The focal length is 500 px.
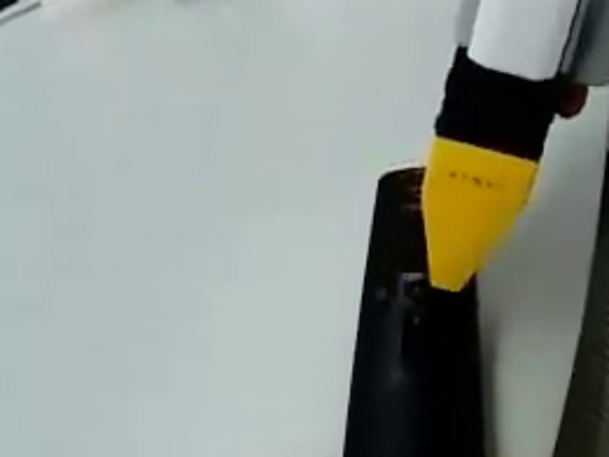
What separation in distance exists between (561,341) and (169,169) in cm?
20.4

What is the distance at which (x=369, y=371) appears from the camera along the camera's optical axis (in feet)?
0.44

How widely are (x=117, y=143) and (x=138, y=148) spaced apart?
0.02 meters

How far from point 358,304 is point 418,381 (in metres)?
0.05

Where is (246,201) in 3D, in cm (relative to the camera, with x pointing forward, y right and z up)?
(22.4, -2.7, 1.2)

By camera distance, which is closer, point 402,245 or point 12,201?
point 402,245

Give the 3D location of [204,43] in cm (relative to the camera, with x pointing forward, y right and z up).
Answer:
(39.4, -9.1, 15.4)

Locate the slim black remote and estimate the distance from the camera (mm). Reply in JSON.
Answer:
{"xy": [411, 390], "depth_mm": 125}

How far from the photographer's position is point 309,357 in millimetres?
158

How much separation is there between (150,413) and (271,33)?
1.044 ft

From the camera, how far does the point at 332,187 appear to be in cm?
22.0

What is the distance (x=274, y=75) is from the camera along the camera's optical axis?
1.050 feet

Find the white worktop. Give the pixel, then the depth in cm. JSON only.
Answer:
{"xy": [45, 250], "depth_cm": 22.4}

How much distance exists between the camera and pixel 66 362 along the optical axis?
17.2 centimetres

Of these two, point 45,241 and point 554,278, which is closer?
point 554,278

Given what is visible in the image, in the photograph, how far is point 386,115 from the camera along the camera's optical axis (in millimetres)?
260

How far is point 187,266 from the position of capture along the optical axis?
0.652ft

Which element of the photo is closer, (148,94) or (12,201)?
(12,201)

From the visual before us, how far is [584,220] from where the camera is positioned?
0.18 meters
